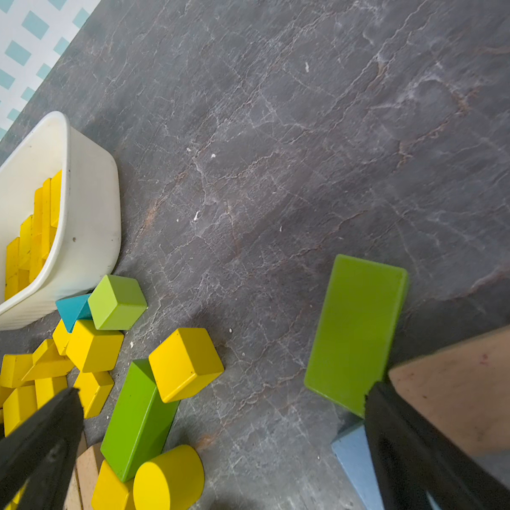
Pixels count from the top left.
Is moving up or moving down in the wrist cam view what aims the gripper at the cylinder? The answer is down.
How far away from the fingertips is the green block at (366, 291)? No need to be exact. Looks like 74 millimetres.
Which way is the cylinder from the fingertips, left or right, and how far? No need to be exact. Looks like 29 millimetres to the left.
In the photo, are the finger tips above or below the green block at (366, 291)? The finger tips appear below the green block at (366, 291) in the photo.
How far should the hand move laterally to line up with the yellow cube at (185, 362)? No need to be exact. My estimate is 21 millimetres to the left.
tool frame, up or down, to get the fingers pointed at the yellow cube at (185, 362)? It's down in the gripper's frame.
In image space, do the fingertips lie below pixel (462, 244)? Yes.
